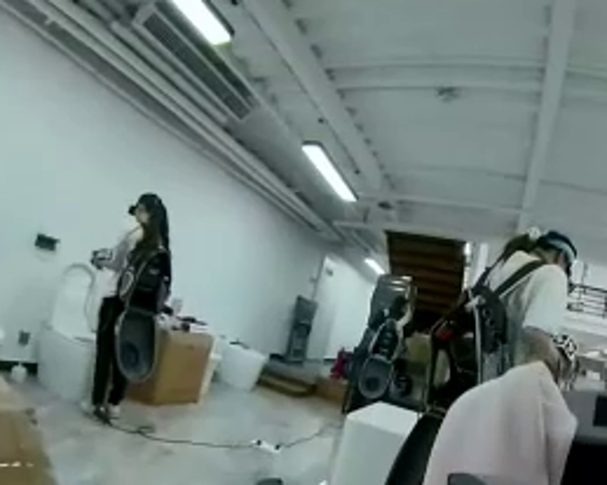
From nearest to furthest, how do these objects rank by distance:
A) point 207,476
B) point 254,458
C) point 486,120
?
point 207,476
point 254,458
point 486,120

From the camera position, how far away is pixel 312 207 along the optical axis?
5028 millimetres

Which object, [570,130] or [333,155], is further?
[333,155]

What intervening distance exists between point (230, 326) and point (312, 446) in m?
2.222

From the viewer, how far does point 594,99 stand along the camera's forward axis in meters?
1.857

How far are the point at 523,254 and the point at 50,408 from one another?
2.773 m

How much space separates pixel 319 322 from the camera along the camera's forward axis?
5.431 meters

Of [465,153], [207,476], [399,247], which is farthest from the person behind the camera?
[399,247]

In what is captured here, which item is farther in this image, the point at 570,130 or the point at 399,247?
the point at 399,247

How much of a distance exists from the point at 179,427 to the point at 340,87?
2885mm

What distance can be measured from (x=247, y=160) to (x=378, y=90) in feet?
5.605

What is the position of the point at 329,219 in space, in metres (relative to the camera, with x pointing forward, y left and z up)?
(5.129, -0.362, 0.342)

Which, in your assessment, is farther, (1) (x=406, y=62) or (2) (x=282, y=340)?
(2) (x=282, y=340)

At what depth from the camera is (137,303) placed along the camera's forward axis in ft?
6.933

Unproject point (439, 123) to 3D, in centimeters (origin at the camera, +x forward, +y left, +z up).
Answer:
(284.0, -110.8, 104.5)

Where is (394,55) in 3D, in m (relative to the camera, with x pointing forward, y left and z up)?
(2.315, -0.583, 1.313)

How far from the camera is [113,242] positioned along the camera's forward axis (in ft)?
10.140

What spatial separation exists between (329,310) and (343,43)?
3.943 meters

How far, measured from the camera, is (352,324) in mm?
5395

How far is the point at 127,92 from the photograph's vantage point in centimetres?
297.1

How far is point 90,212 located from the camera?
2887mm

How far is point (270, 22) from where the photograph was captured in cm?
216.1

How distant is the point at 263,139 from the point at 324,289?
99.95 inches
